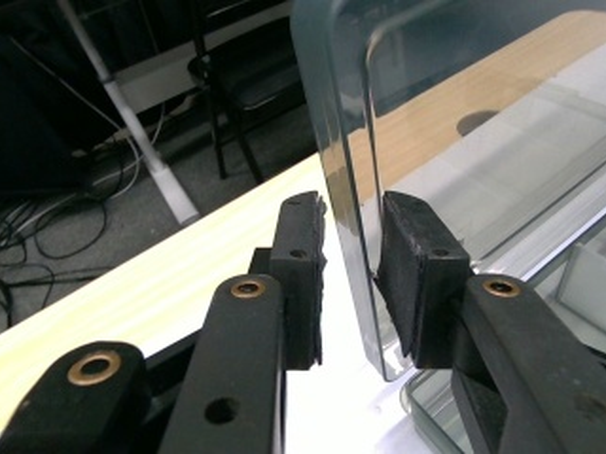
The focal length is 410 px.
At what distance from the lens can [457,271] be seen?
0.251 feet

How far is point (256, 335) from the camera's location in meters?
0.06

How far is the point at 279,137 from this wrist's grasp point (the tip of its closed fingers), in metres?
1.51

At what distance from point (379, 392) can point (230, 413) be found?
14.9cm

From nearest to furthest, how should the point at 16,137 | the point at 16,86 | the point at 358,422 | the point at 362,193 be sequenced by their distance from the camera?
the point at 362,193
the point at 358,422
the point at 16,86
the point at 16,137

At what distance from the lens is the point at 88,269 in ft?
4.15

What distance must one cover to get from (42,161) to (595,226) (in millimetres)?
1546

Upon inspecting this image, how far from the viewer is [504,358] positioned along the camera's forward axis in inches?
2.21

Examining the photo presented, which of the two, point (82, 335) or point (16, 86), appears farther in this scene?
point (16, 86)

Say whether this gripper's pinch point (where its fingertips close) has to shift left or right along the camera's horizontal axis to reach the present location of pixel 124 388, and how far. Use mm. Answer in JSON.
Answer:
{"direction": "left", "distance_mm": 39}

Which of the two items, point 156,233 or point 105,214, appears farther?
point 105,214

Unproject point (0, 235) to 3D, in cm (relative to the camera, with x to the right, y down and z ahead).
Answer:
(-103.9, 2.9, 146.1)

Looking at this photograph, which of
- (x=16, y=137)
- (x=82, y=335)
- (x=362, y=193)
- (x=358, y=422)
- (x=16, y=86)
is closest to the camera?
(x=362, y=193)

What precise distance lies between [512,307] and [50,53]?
5.249ft

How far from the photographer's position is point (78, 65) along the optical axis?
1.36 metres

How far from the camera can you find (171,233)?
1.30 m

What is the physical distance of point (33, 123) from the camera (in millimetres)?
1263

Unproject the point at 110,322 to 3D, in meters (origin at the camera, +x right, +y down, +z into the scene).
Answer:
(-0.126, 0.063, 0.277)

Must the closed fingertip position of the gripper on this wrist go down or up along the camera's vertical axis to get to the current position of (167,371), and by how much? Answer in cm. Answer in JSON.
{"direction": "down", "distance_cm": 2.2}

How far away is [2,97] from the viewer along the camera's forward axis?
1209 mm

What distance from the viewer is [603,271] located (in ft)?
0.52

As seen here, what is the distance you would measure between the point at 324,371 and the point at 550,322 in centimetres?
15.0

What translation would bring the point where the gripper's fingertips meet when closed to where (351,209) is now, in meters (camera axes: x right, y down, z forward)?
(-0.004, -0.006, -0.013)

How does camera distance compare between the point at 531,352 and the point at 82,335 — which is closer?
the point at 531,352

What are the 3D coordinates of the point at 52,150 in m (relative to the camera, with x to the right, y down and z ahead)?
(-0.790, -0.242, 1.331)

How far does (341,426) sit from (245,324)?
13.7cm

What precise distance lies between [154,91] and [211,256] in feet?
4.08
